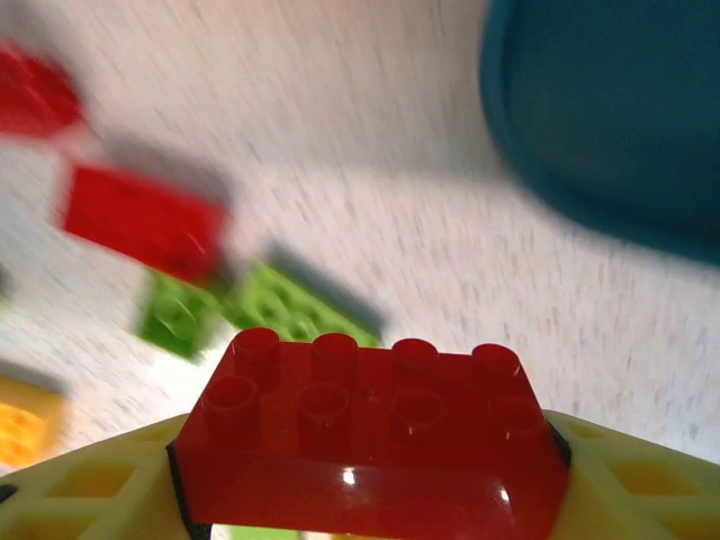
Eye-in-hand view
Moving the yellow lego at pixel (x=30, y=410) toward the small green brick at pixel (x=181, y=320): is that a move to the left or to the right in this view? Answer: right
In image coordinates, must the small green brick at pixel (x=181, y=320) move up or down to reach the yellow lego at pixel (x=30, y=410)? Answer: down
